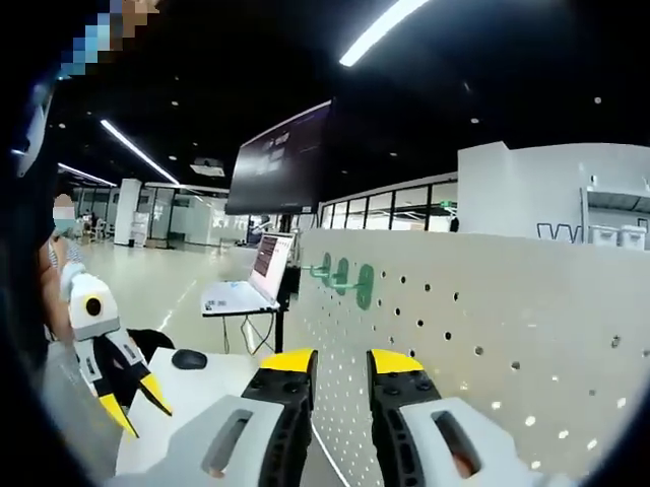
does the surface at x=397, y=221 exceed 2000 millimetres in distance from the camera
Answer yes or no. yes
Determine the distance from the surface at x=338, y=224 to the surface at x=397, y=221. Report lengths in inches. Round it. Approximately 84 inches.
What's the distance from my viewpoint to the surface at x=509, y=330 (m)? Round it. It's roughly 0.08 metres from the lens.
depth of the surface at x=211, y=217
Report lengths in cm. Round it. 490 centimetres.
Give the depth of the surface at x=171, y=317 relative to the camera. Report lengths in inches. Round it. The depth is 79 inches.
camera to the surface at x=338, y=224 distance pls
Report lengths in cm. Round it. The depth is 625 centimetres.
